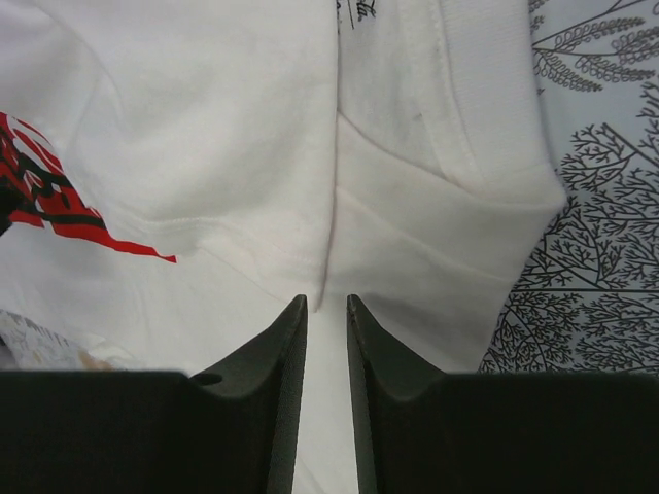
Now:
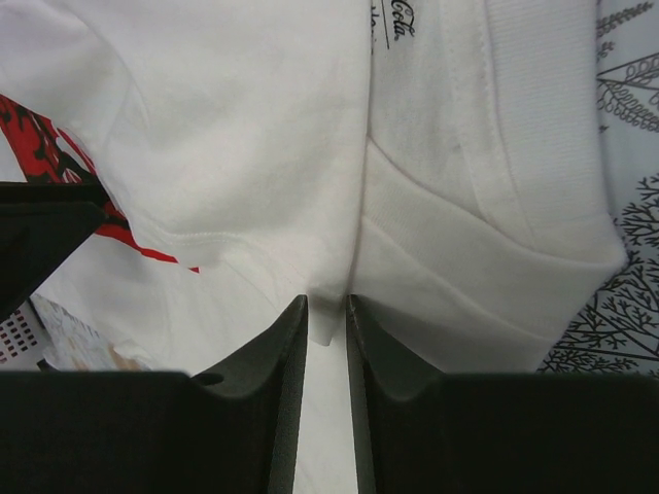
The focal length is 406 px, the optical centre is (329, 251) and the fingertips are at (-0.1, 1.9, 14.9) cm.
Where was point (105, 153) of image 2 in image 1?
[73, 149]
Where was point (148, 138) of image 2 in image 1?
[121, 128]
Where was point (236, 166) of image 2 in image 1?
[214, 147]
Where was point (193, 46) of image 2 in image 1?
[166, 34]
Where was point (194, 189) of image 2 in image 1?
[172, 175]
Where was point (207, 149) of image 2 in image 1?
[184, 134]
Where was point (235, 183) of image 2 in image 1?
[214, 164]
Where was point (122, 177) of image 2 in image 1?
[94, 171]
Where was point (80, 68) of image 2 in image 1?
[44, 63]
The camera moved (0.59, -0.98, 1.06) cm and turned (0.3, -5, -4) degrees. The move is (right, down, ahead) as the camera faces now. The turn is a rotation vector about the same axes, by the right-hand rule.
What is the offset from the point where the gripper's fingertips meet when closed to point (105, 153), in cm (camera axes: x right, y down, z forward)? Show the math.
In image 1: (73, 149)
Lens distortion: small
Without the rotation = (73, 149) rotated by (-0.3, 5, 4) degrees = (127, 141)
Shift in x = 127 - 105 = 22 px
Pixels from centre = 127 - 329 = -202 px
Depth = (focal length * move right - pixels from centre * move ahead) / shift = (406 * 0.59 - (-202) * 1.06) / 22 = (239.54 - (-214.12)) / 22 = 453.66 / 22 = 20.6 cm
Right of the camera = (x - centre x) * depth / focal length = (105 - 329) * 20.6 / 406 = -11.4 cm
Down from the camera = (y - centre y) * depth / focal length = (153 - 251) * 20.6 / 406 = -5.0 cm
From the fingertips = (right, down, depth) - fingertips = (-11.4, -5.0, 20.6) - (-0.1, 1.9, 14.9) = (-11.3, -6.9, 5.7) cm
Would the fingertips close on that exact spot? no
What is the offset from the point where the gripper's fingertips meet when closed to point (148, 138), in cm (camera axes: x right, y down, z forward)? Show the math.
In image 1: (121, 128)
Lens distortion: small
Without the rotation = (121, 128) rotated by (-0.3, 5, 4) degrees = (173, 123)
Shift in x = 173 - 148 = 25 px
Pixels from centre = 173 - 329 = -156 px
Depth = (focal length * move right - pixels from centre * move ahead) / shift = (406 * 0.59 - (-156) * 1.06) / 25 = (239.54 - (-165.36)) / 25 = 404.9 / 25 = 16.2 cm
Right of the camera = (x - centre x) * depth / focal length = (148 - 329) * 16.2 / 406 = -7.2 cm
Down from the camera = (y - centre y) * depth / focal length = (138 - 251) * 16.2 / 406 = -4.5 cm
From the fingertips = (right, down, depth) - fingertips = (-7.2, -4.5, 16.2) - (-0.1, 1.9, 14.9) = (-7.1, -6.4, 1.3) cm
Would the fingertips close on that exact spot? no
